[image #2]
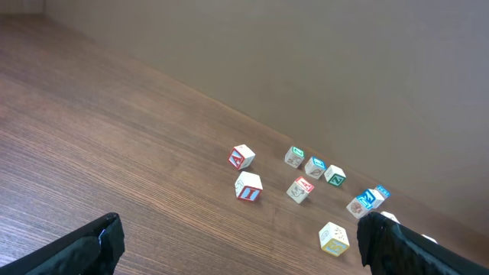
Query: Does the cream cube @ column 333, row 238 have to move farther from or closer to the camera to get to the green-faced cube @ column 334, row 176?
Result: farther
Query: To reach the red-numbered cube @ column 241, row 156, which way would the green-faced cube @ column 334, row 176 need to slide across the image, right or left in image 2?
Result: left
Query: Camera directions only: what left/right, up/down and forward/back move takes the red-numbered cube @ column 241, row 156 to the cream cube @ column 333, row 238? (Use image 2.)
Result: right 12.9 cm; down 10.9 cm; back 6.8 cm
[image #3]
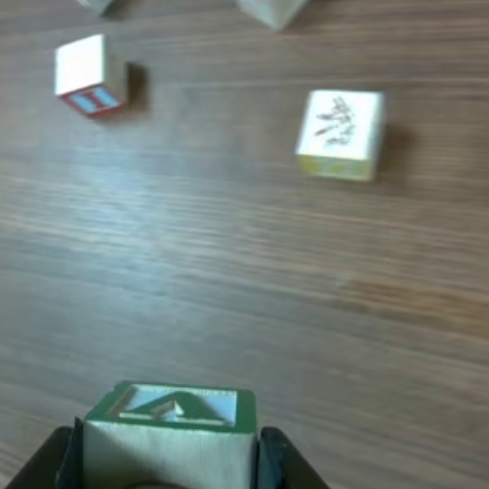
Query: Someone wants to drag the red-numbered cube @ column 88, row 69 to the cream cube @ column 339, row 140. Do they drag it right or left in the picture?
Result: right
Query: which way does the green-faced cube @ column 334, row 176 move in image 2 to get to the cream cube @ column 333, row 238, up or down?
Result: down
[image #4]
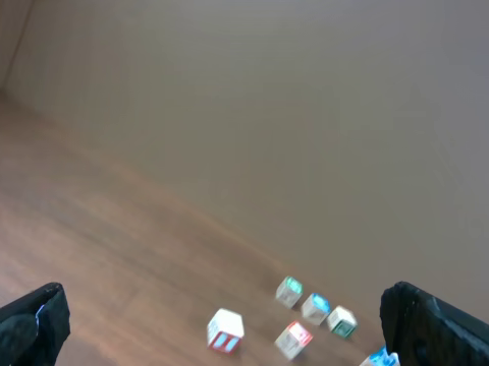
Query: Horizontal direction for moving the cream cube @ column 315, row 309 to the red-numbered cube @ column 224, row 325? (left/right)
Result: left
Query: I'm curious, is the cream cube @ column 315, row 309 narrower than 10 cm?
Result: yep
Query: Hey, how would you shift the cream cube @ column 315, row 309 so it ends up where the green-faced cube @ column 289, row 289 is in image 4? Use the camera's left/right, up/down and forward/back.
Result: left 3.9 cm; up 3.1 cm; forward 0.5 cm
